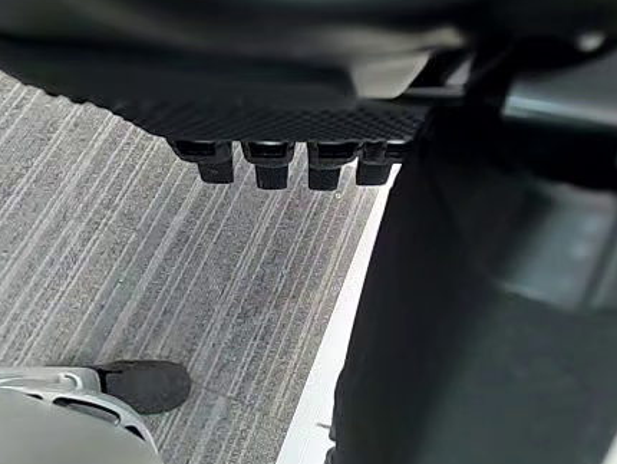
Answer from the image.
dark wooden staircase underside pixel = no dark wooden staircase underside in this image
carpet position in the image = x=33, y=247
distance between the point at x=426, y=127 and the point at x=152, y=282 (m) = 0.596
